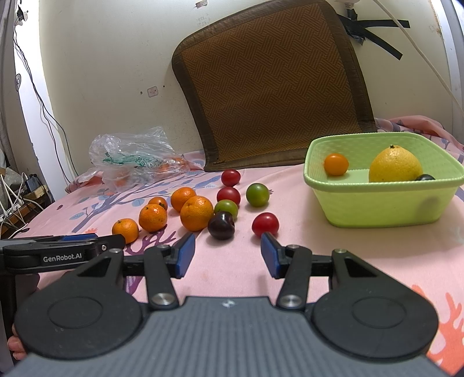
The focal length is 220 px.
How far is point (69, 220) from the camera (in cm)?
39.5
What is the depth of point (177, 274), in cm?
9.0
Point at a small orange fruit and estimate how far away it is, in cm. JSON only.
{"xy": [335, 164], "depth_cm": 26.6}
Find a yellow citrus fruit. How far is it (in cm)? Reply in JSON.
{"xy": [395, 165], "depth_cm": 15.7}
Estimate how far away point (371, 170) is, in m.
0.189
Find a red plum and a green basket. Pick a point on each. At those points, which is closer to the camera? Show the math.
Red plum: pixel (265, 224), depth ≈ 19.8 cm
Green basket: pixel (377, 206), depth ≈ 14.7 cm
Depths: 14.7 < 19.8
Closer: green basket
